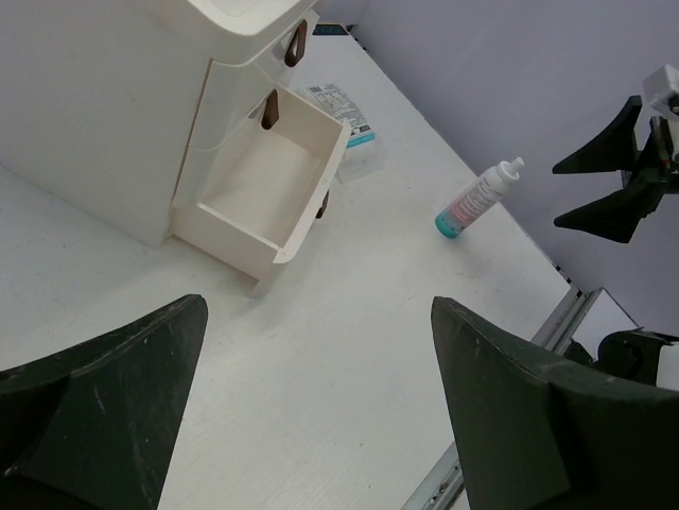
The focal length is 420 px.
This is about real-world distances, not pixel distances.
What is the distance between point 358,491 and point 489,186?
41.5 centimetres

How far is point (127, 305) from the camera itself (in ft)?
1.254

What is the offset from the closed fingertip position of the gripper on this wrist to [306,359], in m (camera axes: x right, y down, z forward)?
(-0.021, 0.088, 0.287)

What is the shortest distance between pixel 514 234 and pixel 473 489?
27.98 inches

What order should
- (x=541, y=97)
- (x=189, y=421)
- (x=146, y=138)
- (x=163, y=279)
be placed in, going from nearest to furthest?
(x=146, y=138) → (x=189, y=421) → (x=163, y=279) → (x=541, y=97)

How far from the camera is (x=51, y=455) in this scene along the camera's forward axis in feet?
0.233

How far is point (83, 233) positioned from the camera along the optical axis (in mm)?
398

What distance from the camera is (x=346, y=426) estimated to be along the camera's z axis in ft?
1.372

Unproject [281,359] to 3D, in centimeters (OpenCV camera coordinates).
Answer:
(-5.1, 10.2, 42.4)

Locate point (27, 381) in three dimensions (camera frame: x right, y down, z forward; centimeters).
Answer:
(-5.3, 2.2, 7.2)

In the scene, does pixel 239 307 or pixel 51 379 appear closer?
pixel 51 379

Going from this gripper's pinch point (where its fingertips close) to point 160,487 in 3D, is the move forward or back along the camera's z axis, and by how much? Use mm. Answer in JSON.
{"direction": "back", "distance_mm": 34}

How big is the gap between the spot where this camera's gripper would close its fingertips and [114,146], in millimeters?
265

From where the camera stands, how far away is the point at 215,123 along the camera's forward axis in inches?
11.73

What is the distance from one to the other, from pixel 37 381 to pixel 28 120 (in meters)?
0.350

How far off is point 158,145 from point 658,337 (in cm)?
57.3

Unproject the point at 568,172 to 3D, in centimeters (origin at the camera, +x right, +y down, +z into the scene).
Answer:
(31.3, -11.4, 54.6)

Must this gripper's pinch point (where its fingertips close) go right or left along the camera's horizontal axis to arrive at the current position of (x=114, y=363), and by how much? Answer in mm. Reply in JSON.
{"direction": "left", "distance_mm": 42}

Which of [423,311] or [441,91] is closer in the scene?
[423,311]

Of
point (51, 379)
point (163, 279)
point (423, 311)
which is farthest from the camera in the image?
point (423, 311)

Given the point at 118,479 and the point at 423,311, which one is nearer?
the point at 118,479

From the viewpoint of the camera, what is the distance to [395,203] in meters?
0.638

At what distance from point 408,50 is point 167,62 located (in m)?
0.719

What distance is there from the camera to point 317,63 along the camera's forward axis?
2.441 feet

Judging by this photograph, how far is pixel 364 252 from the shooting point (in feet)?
1.823

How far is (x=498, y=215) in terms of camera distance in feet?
2.482

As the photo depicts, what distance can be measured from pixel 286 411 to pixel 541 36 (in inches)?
28.25
